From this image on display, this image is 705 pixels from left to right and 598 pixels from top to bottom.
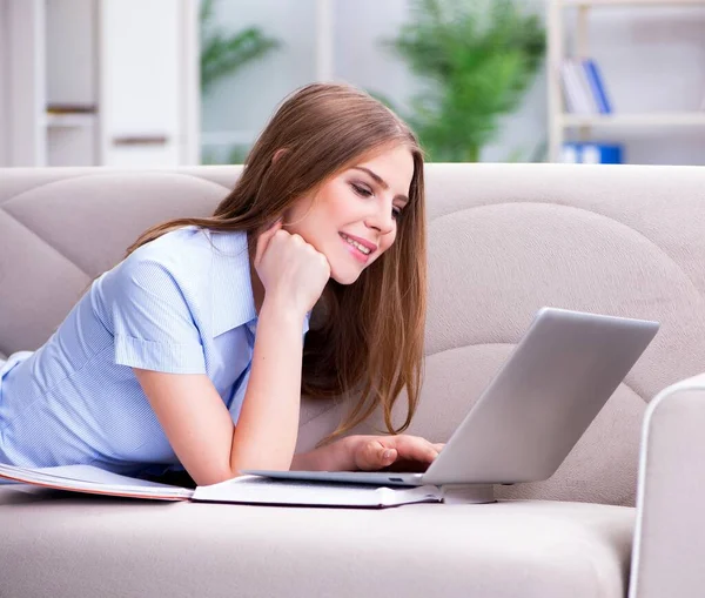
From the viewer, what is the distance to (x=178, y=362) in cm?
224

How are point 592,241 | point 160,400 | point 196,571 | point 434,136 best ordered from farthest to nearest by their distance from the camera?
point 434,136 → point 592,241 → point 160,400 → point 196,571

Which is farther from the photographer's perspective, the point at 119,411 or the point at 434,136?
the point at 434,136

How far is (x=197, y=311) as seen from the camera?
2.35 m

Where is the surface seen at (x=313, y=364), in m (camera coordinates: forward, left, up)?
(2.81, 0.06, -0.10)

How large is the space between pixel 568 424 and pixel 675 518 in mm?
628

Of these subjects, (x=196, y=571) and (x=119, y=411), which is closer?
(x=196, y=571)

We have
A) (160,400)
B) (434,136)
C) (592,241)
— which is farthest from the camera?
(434,136)

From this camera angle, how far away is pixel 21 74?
26.8ft

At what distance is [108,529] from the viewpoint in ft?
5.97

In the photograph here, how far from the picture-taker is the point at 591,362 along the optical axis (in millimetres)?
2101

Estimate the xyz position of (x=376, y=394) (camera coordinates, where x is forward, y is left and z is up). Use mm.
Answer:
(2686, -34, -136)

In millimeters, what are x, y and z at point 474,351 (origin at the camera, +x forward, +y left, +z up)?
(2694, -174, -76)

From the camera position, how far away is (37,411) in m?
2.55

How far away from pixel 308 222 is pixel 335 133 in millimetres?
126

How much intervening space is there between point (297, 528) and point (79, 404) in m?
0.82

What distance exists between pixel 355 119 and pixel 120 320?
0.47m

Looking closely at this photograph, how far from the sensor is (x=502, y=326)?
2.68 metres

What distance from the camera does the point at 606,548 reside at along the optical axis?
5.66ft

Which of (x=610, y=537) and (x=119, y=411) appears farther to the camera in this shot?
(x=119, y=411)

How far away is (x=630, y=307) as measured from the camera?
103 inches

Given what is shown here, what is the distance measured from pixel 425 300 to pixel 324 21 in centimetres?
755

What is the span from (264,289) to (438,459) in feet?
2.46
